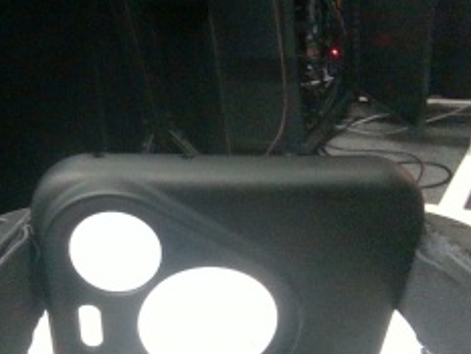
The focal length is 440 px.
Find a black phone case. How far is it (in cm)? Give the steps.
Position in the image: (223, 310)
Edges: (47, 304), (395, 304)
Span in pixels = 395 - 47 = 348 px
Real span ≈ 7.1 cm
Distance = focal length * real span / span in pixels = 440 * 7.1 / 348 = 9.0 cm
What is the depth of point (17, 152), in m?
1.26
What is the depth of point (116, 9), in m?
1.43
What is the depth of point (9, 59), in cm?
118.9
